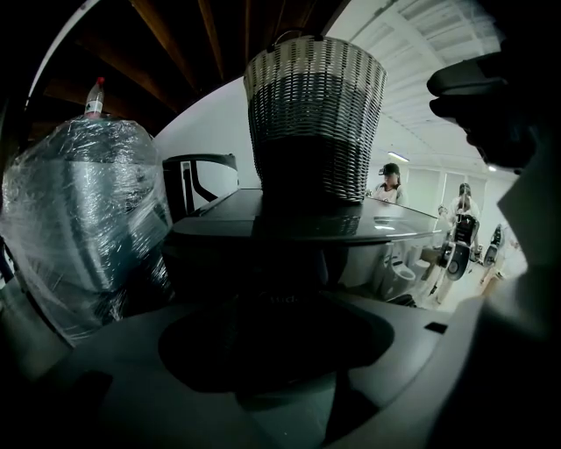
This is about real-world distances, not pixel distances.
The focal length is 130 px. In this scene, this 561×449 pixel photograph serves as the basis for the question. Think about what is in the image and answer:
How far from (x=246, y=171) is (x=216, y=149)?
42.0 cm

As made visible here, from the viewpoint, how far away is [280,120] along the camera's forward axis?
0.247 metres

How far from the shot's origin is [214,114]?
42.18 inches

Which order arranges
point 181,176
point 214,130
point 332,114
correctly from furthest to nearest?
point 214,130 → point 181,176 → point 332,114

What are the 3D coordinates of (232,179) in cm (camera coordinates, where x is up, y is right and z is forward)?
(36.1, -36.8, 97.5)

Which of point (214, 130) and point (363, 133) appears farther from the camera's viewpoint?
point (214, 130)

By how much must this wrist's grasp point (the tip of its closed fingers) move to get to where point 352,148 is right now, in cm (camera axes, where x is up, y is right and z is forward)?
(22.4, 15.6, 13.8)

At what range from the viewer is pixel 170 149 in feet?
3.595

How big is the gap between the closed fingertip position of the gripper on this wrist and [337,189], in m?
0.235

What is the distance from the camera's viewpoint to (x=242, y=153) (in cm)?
132.0

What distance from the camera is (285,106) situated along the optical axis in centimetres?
23.1

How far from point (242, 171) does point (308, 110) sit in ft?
4.330

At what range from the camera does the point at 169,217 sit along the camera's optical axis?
1.581ft

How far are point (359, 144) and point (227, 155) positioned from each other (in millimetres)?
985

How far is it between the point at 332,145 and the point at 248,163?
4.375 feet

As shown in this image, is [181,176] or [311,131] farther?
[181,176]

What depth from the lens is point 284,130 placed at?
0.252 m

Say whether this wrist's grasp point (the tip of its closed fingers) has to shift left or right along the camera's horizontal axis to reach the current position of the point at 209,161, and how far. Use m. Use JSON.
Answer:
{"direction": "left", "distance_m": 0.503}

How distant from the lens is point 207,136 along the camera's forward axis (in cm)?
115.6

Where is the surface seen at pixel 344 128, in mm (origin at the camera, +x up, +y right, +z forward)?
(209, 141, 231)

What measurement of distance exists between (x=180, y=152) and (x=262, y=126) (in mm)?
1473

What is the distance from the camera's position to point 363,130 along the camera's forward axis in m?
0.243

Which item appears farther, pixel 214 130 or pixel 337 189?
pixel 214 130

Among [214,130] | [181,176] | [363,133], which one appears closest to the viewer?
[363,133]

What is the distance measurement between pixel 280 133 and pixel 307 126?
2.34 inches

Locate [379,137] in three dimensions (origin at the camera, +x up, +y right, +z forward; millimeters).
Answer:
(2338, 2667, 2611)
